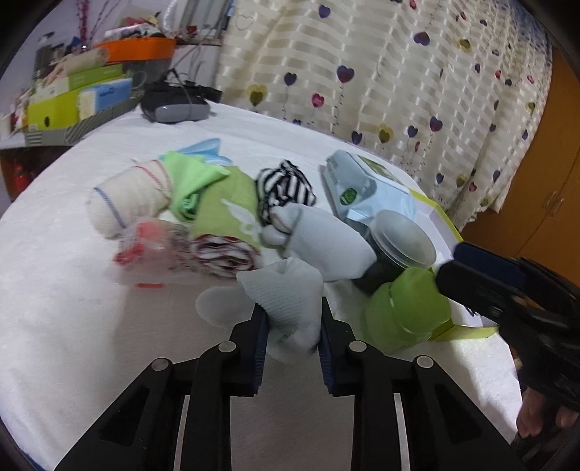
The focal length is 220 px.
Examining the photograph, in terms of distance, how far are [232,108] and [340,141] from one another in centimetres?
29.0

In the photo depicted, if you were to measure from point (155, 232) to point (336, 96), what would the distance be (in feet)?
2.449

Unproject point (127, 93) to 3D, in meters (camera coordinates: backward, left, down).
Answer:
(-0.331, 0.388, -0.365)

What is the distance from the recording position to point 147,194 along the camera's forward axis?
5.92 inches

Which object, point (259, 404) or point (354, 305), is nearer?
point (259, 404)

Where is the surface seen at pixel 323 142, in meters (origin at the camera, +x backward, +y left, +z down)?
(-0.477, -0.080, -0.240)

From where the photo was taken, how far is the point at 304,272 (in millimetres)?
115

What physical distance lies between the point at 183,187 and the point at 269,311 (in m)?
0.124

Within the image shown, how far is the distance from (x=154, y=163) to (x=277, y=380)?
0.195 metres

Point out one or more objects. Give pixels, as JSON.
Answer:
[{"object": "white table", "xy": [72, 326]}]

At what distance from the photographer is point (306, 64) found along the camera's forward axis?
513mm

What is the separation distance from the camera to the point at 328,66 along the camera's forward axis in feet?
1.769

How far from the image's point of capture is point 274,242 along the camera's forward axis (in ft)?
0.615

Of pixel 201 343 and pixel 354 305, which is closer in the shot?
pixel 201 343

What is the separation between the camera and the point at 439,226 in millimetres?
365

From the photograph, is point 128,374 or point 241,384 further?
point 128,374

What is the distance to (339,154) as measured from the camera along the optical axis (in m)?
0.302

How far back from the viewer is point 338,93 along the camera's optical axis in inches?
24.34
